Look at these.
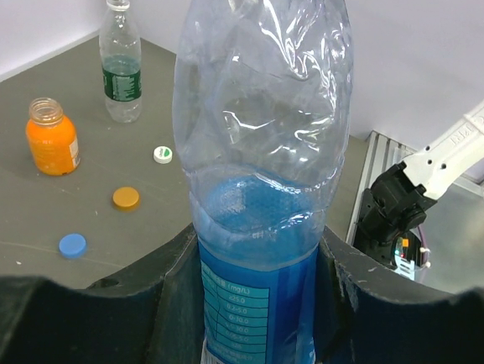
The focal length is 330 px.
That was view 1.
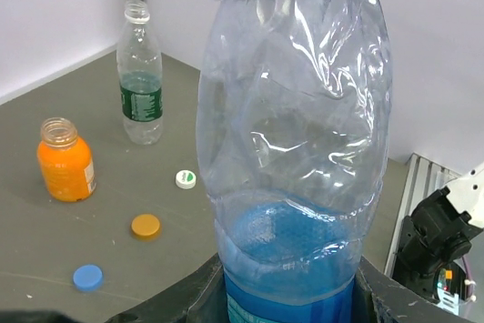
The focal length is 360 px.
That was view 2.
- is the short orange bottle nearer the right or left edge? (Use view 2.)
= left
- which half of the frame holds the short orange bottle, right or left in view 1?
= left
